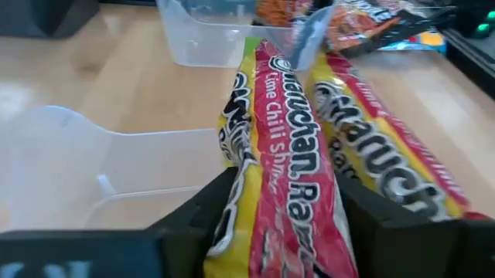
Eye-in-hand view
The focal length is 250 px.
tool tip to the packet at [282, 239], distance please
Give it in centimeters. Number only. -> 4.4
